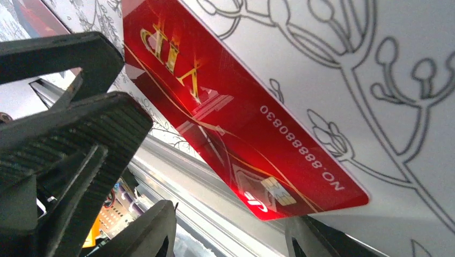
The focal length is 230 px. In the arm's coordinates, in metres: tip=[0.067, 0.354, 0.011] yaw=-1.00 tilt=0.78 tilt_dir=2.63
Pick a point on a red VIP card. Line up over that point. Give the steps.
Red VIP card: pixel (285, 176)
Where the gripper would land: (239, 205)
Offset right in the picture ≈ 0.015 m
Offset up in the picture ≈ 0.035 m
Picture right, in the arm's axes = (cos(yaw), sin(yaw)) = (cos(-1.00), sin(-1.00)) = (0.540, -0.841)
Picture up, in the arm's axes = (-sin(yaw), cos(yaw)) = (0.841, 0.540)
Move = offset right × picture right + offset up × picture up = 0.015 × (0.540, -0.841) + 0.035 × (0.841, 0.540) = (0.038, 0.006) m
Target = tip + move = (0.067, 0.354) + (0.038, 0.006) = (0.105, 0.360) m
Distance to move = √(0.038² + 0.006²) = 0.038 m
Lined up before the move (within 0.02 m)? 0.038 ≥ 0.02, so no
